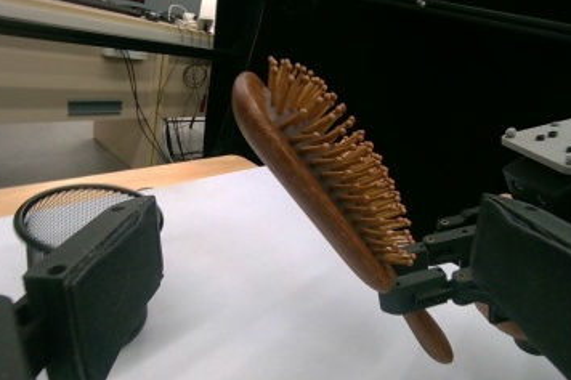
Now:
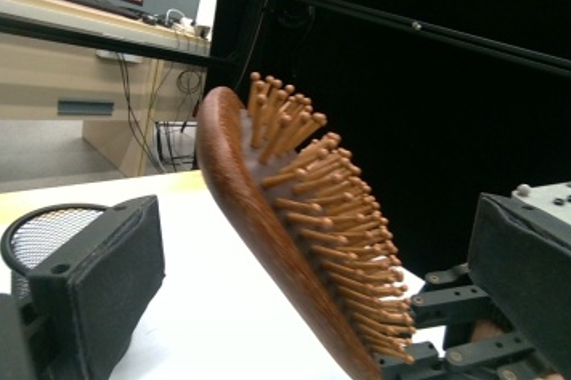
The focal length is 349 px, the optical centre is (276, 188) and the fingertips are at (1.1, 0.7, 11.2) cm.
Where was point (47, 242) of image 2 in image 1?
[59, 222]
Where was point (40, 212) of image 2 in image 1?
[52, 192]
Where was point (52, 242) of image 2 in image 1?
[64, 222]
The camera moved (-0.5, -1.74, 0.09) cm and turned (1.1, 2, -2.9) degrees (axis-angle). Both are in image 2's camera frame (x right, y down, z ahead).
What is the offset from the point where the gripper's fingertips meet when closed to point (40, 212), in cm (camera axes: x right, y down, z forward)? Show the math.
Match in image 1: (52, 192)
Lens distortion: small
Without the rotation = (52, 192) rotated by (-1.1, -2, 2.9) degrees = (34, 187)
Shift in y = 187 - 212 = -25 px
Pixels from centre = 187 - 188 = -1 px
Depth = (focal length * move down - pixels from centre * move ahead) / shift = (349 * (-1.74) - (-1) * 0.09) / (-25) = (-607.26 - (-0.09)) / (-25) = -607.17 / (-25) = 24.3 cm
Right of the camera ≈ -16.6 cm
Down from the camera ≈ 1.7 cm
From the fingertips = (right, down, depth) - fingertips = (-16.6, 1.7, 24.3) - (1.1, 0.7, 11.2) = (-17.7, 1.0, 13.1) cm
Between the fingers? no
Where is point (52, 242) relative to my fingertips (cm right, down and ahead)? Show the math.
Match in image 1: (64, 222)
Lens distortion: small
Without the rotation = (64, 222) rotated by (-1.1, -2, 2.9) degrees = (45, 218)
Shift in y = 218 - 242 = -24 px
Pixels from centre = 218 - 188 = 30 px
Depth = (focal length * move down - pixels from centre * move ahead) / shift = (349 * (-1.74) - 30 * 0.09) / (-24) = (-607.26 - 2.7) / (-24) = -609.96 / (-24) = 25.4 cm
Right of the camera ≈ -16.6 cm
Down from the camera ≈ 4.0 cm
From the fingertips = (right, down, depth) - fingertips = (-16.6, 4.0, 25.4) - (1.1, 0.7, 11.2) = (-17.7, 3.3, 14.2) cm
Between the fingers? no
